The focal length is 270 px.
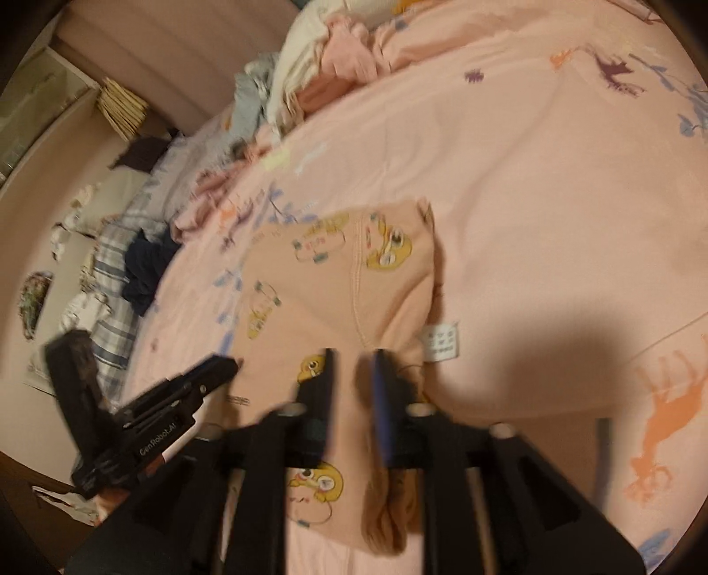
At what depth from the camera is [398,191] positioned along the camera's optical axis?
0.218m

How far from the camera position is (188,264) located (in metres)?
0.519

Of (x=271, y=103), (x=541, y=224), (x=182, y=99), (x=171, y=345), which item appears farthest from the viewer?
(x=182, y=99)

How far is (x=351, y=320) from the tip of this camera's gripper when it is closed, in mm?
33

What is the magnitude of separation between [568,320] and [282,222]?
307 mm

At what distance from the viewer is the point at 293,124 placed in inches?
17.62

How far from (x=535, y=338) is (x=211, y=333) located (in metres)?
0.336

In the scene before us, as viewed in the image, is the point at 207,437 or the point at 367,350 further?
the point at 367,350

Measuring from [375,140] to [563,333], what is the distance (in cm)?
27.2

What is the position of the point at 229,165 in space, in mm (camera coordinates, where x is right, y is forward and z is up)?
(-321, 589, 316)

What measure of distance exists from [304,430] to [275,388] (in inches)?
4.10

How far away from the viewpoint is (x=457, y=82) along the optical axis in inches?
9.43

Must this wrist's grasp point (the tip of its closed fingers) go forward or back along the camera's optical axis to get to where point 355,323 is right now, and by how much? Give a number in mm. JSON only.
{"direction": "forward", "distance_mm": 24}

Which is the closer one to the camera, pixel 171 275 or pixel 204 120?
pixel 171 275

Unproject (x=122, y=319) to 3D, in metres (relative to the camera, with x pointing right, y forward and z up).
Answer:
(-0.741, 0.624, -0.096)

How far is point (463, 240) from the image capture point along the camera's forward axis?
0.160 m

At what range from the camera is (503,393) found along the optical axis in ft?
0.357

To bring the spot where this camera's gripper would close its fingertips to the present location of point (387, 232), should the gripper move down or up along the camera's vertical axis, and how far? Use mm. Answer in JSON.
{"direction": "up", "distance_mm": 73}

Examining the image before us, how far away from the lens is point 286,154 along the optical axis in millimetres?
422

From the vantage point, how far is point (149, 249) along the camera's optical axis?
1.846ft

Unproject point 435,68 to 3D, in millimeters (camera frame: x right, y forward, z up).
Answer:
(114, 276, 312)

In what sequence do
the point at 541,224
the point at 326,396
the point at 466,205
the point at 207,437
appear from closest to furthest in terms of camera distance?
the point at 207,437 < the point at 326,396 < the point at 541,224 < the point at 466,205

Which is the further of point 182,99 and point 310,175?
point 182,99

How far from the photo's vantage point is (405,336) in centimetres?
13.2

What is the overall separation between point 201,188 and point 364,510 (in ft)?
2.318

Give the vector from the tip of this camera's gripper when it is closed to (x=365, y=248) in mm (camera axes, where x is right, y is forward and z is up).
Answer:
(6, 44, 62)

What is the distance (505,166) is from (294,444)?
20.7cm
